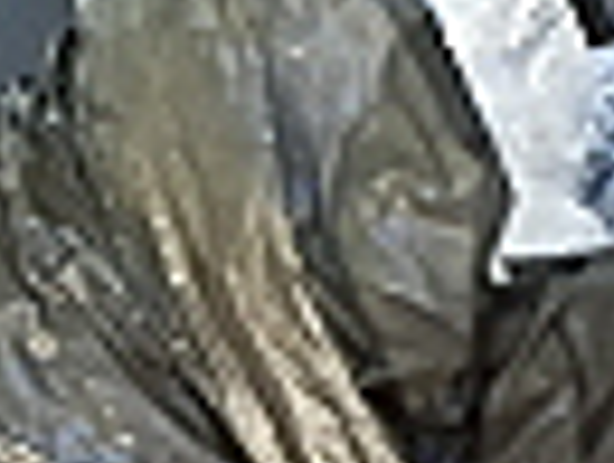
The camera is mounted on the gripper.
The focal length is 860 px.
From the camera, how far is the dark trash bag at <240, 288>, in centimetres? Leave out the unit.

12.9

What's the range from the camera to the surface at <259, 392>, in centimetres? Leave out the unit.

12.5

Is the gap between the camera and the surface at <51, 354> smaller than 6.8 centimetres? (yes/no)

no

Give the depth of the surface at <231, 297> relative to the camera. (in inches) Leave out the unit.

5.1

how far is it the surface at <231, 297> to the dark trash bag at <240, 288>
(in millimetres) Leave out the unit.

2

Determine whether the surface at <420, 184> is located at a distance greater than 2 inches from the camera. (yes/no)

yes

